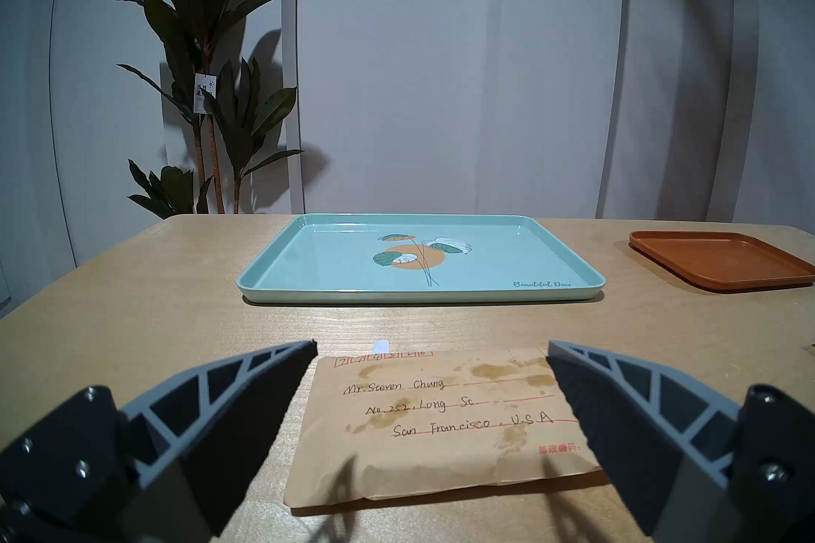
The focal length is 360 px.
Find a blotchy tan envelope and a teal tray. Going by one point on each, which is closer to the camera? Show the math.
Blotchy tan envelope: at (426, 421), depth: about 16.6 cm
Teal tray: at (327, 258), depth: about 39.6 cm
Compare the depths: 16.6 < 39.6
Closer to the camera: blotchy tan envelope
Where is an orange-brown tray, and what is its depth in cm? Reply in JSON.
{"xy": [715, 261], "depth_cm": 43.0}
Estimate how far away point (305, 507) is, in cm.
14.2
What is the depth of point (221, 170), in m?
1.28
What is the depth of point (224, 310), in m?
0.29
